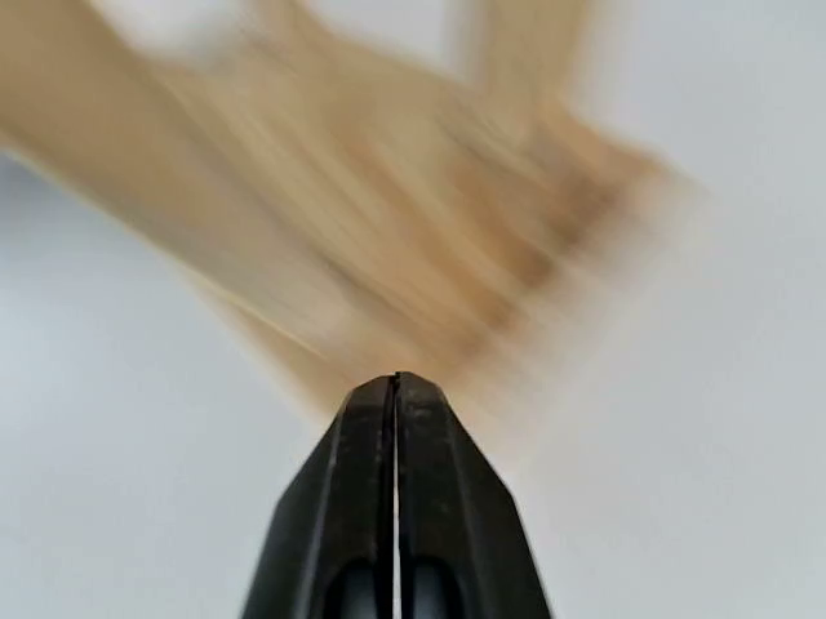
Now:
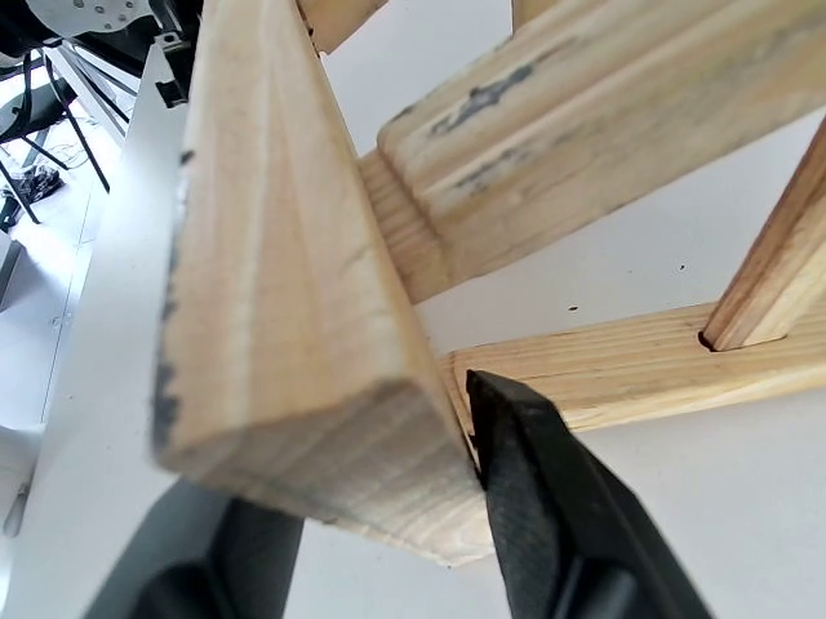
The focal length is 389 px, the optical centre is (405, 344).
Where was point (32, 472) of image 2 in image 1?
out of view
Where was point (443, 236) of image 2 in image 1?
moved
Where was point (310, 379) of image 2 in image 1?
moved
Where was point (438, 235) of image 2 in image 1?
moved
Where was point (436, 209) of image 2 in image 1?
moved
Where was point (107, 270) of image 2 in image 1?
out of view
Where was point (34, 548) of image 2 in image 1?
out of view
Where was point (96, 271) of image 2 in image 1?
out of view
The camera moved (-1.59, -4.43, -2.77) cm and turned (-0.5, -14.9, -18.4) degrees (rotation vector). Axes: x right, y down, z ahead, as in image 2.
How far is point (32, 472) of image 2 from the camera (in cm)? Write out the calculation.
Same point in image 1: out of view, so can't triangulate
Depth ≈ 21.0 cm
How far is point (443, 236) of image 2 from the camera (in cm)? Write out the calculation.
Same point in image 1: it moved, so can't triangulate
Depth ≈ 6.6 cm
